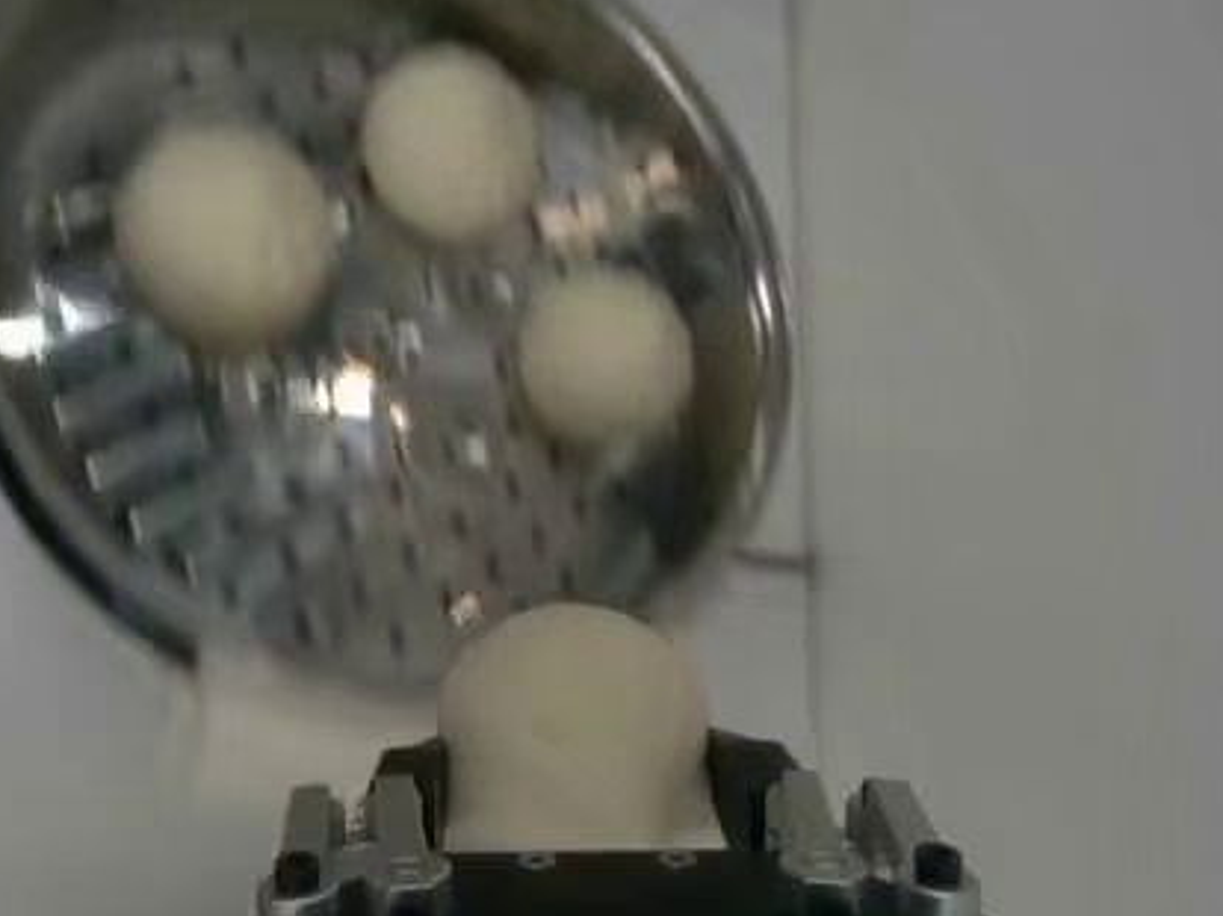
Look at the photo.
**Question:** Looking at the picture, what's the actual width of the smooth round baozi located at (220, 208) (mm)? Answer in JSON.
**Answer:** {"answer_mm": 76}

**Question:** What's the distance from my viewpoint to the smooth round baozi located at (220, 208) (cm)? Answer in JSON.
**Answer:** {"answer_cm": 33}

